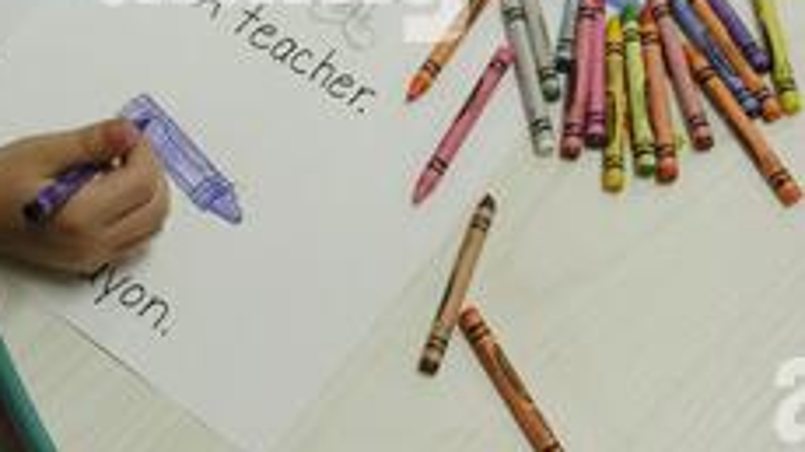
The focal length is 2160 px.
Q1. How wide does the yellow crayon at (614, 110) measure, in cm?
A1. 0.7 cm

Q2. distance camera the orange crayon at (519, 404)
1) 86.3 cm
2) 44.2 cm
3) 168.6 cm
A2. 1

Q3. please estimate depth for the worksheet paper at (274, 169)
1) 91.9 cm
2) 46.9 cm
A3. 1

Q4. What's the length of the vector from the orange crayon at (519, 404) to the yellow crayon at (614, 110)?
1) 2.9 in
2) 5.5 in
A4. 2

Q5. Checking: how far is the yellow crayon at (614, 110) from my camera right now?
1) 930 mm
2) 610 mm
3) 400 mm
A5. 1

